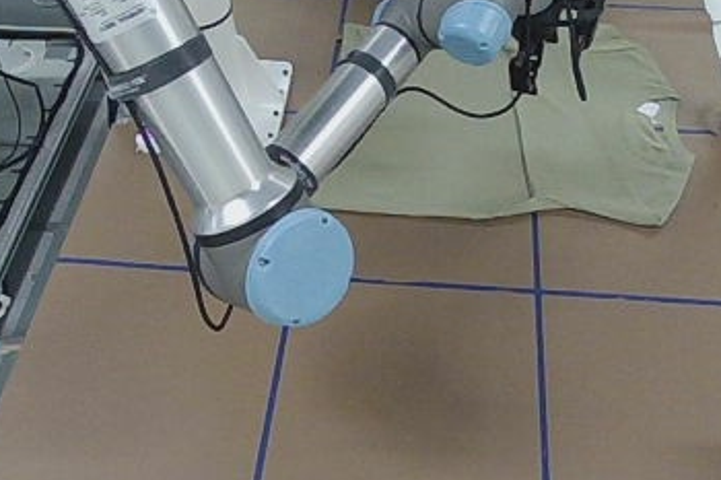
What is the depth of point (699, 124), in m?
1.462
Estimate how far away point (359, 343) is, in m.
1.182
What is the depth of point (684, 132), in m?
1.451
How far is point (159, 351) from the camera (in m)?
1.168
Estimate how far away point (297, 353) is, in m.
1.169
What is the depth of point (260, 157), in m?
0.707
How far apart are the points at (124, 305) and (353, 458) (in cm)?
45.8
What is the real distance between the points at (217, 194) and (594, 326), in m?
0.707
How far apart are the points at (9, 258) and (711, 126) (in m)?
1.912
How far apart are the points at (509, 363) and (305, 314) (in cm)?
50.3
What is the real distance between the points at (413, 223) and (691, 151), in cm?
54.9
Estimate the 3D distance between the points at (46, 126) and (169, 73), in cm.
208.8
